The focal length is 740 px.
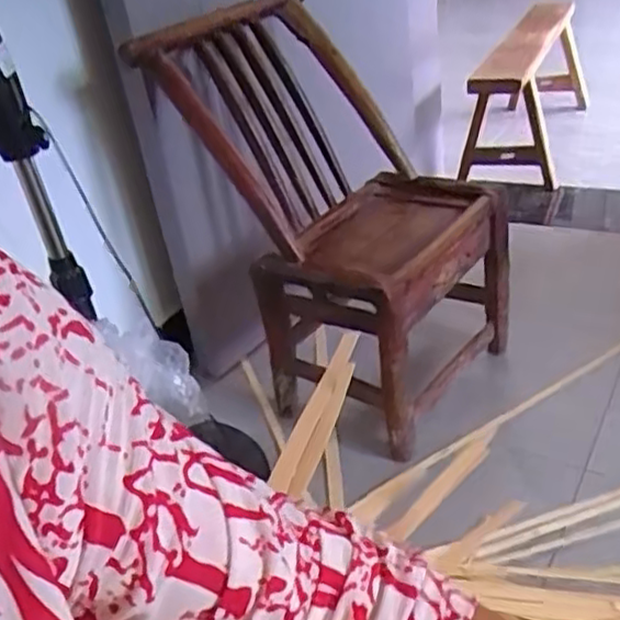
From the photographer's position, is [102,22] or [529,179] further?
[529,179]

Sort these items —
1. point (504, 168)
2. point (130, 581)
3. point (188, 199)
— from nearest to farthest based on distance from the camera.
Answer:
point (130, 581)
point (188, 199)
point (504, 168)

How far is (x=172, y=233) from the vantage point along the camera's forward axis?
131.5 centimetres

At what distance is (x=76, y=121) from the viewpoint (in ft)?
4.19

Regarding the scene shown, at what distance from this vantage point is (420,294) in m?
1.15

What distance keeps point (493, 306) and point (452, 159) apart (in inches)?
48.95

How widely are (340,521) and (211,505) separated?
0.10 metres

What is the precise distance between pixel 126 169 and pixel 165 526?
3.679 feet

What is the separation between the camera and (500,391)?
1.30m

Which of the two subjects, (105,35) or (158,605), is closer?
(158,605)

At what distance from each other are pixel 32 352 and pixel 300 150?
1142 millimetres

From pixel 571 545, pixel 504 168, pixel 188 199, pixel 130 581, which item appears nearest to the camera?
pixel 130 581

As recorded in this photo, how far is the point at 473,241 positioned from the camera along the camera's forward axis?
1.26 m

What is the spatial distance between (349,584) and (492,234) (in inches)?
40.91

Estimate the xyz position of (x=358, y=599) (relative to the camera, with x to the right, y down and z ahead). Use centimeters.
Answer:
(2.0, 12.1, 30.5)

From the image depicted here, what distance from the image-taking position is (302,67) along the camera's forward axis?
1.43 meters

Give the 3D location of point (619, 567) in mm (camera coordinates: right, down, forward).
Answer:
(398, 332, 933)

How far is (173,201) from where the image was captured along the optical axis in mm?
1282

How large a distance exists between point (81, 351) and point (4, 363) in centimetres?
3.7

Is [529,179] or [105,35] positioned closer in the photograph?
[105,35]

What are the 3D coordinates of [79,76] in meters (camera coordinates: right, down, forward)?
(-0.376, -0.381, 1.235)

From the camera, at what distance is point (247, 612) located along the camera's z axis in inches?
10.90

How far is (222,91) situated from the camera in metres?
1.26
